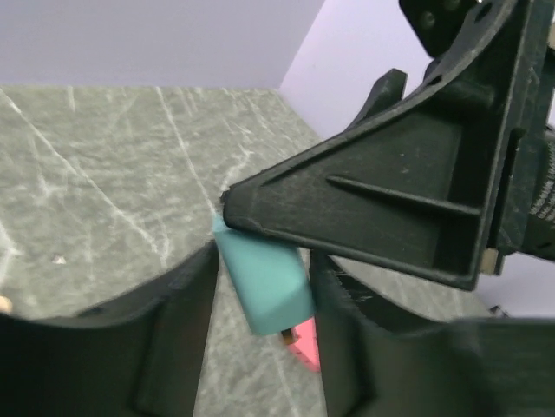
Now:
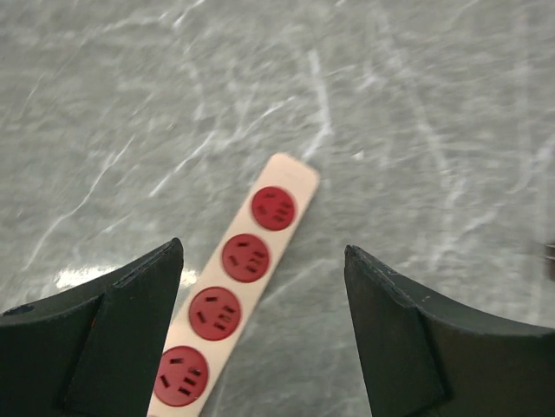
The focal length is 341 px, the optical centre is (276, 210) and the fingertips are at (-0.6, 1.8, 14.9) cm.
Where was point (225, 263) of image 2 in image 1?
out of view
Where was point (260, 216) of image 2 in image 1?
out of view
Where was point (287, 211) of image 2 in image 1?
out of view
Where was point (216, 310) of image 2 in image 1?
out of view
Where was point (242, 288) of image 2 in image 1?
out of view
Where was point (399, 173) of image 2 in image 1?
[108, 258]
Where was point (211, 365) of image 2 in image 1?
out of view
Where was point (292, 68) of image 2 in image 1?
out of view
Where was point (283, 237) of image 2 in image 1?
out of view
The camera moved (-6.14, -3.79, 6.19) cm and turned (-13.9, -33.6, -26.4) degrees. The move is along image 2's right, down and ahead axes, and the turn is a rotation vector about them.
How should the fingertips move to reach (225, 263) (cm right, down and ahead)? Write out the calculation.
In image 1: out of view, so can't triangulate
Depth by eye ≈ 24.6 cm
Right of the camera = (x − centre x) × depth ÷ focal length = (225 − 276) × 24.6 ÷ 341 = -3.7 cm
Down from the camera = (y − centre y) × depth ÷ focal length = (263 − 210) × 24.6 ÷ 341 = 3.8 cm
Offset = (right, down, depth) − fingertips = (-3.7, 3.8, 24.6) − (-0.6, 1.8, 14.9) = (-3.1, 2.0, 9.7) cm
Would the fingertips close on that exact spot? no
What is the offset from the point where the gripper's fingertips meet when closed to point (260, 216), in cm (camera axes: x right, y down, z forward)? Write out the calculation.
In image 1: out of view, so can't triangulate
Depth by eye ≈ 26.3 cm
Right of the camera = (x − centre x) × depth ÷ focal length = (260 − 276) × 26.3 ÷ 341 = -1.2 cm
Down from the camera = (y − centre y) × depth ÷ focal length = (216 − 210) × 26.3 ÷ 341 = 0.5 cm
Offset = (right, down, depth) − fingertips = (-1.2, 0.5, 26.3) − (-0.6, 1.8, 14.9) = (-0.6, -1.3, 11.4) cm
Would the fingertips close on that exact spot? no
